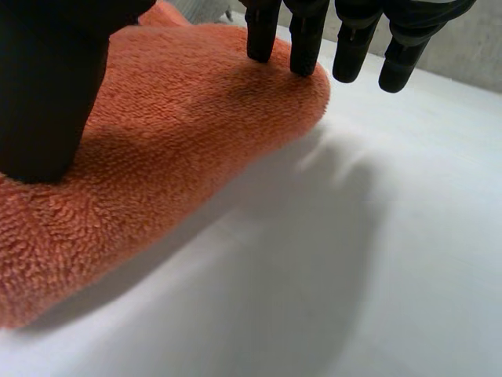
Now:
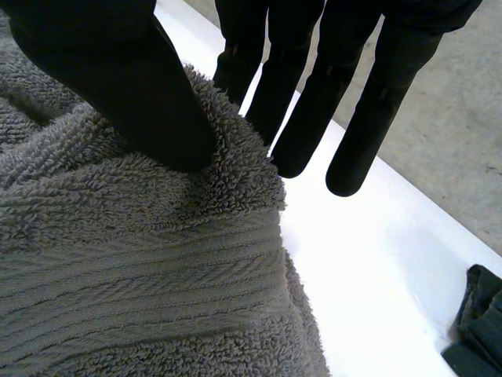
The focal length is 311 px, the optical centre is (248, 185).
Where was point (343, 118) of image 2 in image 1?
[492, 79]
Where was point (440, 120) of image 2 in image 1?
out of view
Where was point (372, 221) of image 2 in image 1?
out of view
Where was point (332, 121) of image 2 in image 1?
[476, 88]
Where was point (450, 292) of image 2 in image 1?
out of view
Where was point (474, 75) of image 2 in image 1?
out of view
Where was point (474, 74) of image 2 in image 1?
out of view
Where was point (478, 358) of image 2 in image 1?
out of view
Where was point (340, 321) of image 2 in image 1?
out of view
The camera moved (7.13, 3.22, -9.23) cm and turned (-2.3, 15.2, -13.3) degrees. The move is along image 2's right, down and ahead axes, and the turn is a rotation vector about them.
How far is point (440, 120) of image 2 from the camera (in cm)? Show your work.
Same point in image 1: out of view, so can't triangulate
Estimated depth ≈ 56.3 cm
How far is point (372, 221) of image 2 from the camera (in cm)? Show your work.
Same point in image 1: out of view, so can't triangulate
Estimated depth ≈ 37.8 cm
